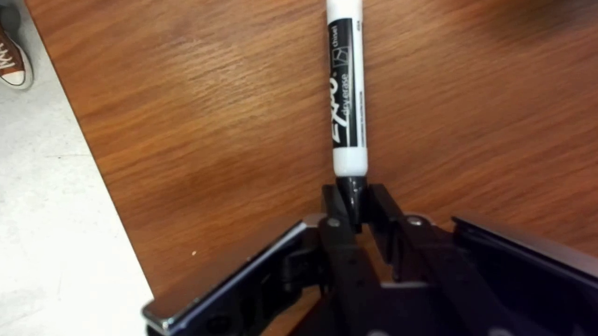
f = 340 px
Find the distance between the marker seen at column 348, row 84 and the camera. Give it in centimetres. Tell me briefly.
The marker seen at column 348, row 84 has a depth from the camera of 16.2 centimeters.
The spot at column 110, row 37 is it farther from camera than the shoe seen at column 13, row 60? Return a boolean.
false
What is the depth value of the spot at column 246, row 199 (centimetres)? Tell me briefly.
In this image, the depth of the spot at column 246, row 199 is roughly 19.7 centimeters.
